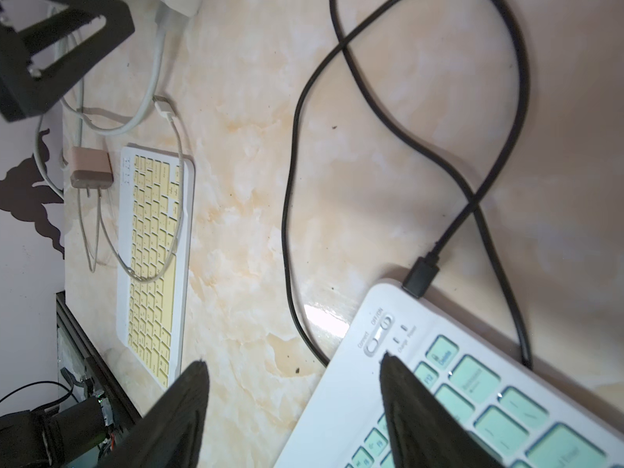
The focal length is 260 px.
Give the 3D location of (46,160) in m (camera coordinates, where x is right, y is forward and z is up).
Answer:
(-0.525, 0.471, 0.136)

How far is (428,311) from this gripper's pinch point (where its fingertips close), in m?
0.07

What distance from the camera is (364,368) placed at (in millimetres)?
155

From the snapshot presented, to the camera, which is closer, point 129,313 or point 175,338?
point 175,338

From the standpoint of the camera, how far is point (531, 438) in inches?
4.66

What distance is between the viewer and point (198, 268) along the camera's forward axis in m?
0.25

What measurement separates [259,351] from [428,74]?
204 millimetres

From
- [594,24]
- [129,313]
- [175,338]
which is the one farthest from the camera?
[129,313]

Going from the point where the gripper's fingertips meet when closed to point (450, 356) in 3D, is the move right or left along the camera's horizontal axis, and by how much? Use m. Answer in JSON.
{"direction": "right", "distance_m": 0.071}

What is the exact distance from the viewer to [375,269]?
0.15 meters

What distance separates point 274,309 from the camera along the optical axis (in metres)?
0.20

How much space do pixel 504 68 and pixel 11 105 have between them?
0.805 feet

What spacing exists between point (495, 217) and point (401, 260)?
0.149 feet

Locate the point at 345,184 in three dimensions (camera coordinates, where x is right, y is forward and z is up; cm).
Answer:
(1.9, 15.9, 2.8)

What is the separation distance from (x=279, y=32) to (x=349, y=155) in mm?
97

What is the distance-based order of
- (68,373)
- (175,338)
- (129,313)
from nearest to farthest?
(175,338) → (129,313) → (68,373)

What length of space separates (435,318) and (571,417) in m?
0.05

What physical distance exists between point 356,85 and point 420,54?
34 mm

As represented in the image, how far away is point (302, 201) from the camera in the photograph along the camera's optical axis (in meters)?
0.18

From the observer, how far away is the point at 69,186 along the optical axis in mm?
440

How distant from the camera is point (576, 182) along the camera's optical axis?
10.9 cm

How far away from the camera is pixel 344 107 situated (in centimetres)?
15.5

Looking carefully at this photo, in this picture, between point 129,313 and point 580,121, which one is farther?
point 129,313

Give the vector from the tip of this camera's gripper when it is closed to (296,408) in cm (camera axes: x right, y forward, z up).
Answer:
(-0.5, 9.8, -7.0)

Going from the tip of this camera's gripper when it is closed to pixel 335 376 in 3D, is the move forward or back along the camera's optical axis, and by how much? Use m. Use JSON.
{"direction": "forward", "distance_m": 0.069}

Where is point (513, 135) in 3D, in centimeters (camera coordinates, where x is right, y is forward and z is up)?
(8.2, 11.4, 3.8)
